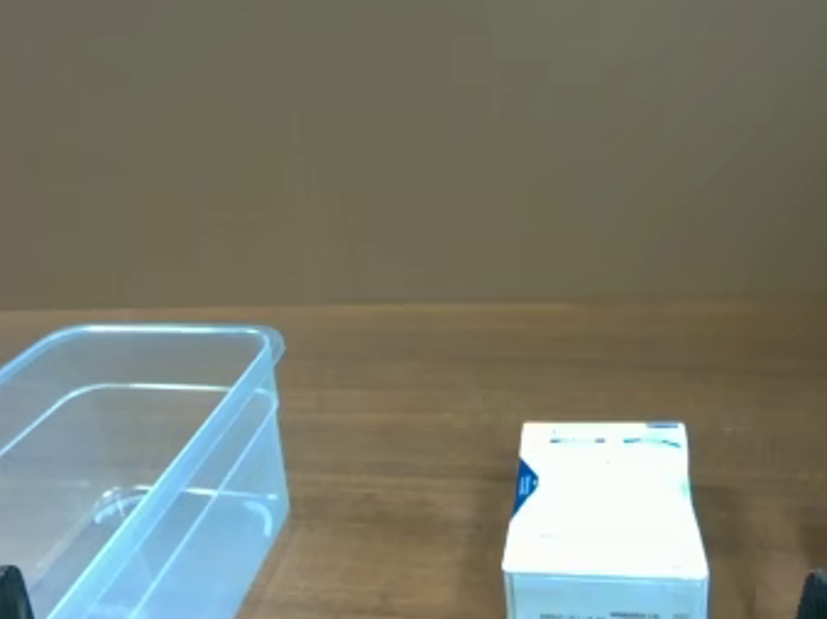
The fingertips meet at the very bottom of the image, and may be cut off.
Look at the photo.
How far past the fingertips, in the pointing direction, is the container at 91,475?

Close to 11 in.

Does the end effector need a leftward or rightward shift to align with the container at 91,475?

The answer is left.

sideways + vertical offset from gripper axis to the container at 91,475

The gripper should go 7 in left and 7 in down.

